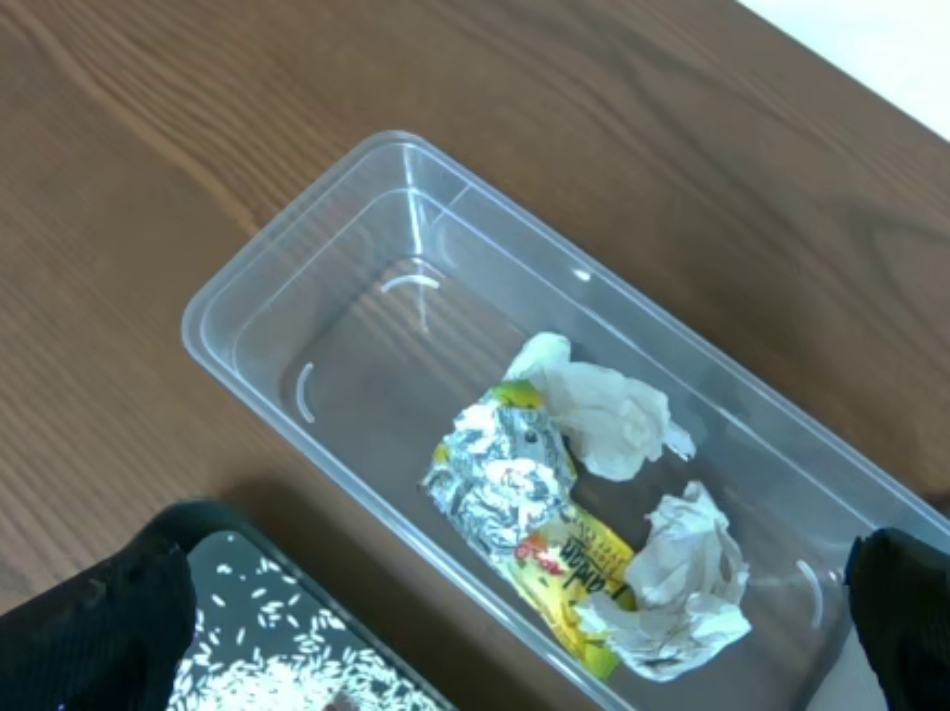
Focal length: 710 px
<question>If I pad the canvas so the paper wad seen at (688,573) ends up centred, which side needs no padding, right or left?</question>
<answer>left</answer>
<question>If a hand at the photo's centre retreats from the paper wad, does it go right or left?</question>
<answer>left</answer>
